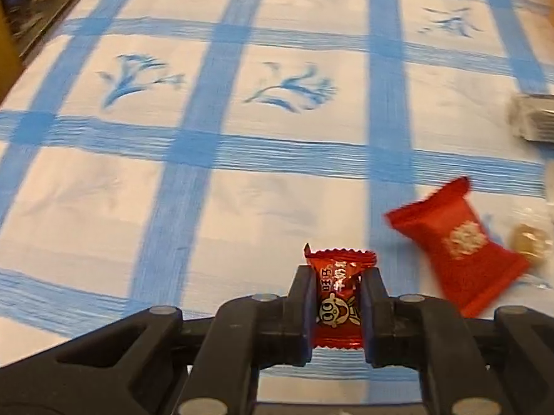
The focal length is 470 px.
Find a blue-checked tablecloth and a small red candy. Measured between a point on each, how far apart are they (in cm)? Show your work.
Blue-checked tablecloth: at (241, 80), depth: about 31.3 cm
Small red candy: at (338, 267), depth: about 14.0 cm
Difference in the image plane: about 11.1 cm
Depth difference = 31.3 - 14.0 = 17.3 cm
Total distance = sqrt(difference in the image plane^2 + depth difference^2) = sqrt(11.1^2 + 17.3^2) = 20.6 cm
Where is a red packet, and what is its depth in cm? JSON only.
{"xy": [456, 250], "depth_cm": 22.0}
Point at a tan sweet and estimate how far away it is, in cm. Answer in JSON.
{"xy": [532, 243], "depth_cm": 24.3}
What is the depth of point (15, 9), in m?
0.73
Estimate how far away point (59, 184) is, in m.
0.24
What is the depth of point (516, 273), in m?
0.22
